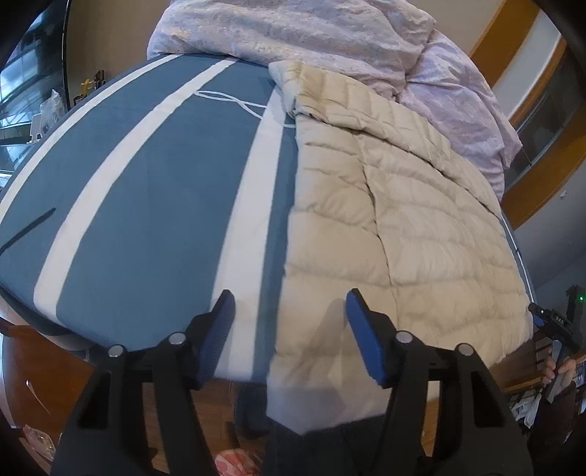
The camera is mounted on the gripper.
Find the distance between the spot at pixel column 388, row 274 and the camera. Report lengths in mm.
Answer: 148 mm
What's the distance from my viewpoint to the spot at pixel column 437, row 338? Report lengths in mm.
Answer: 128 mm
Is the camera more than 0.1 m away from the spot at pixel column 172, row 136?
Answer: Yep
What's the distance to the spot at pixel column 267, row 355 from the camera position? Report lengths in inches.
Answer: 4.4 in
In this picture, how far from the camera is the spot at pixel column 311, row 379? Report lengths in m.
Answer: 0.098 m
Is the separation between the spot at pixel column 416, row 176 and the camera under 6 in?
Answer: Nope
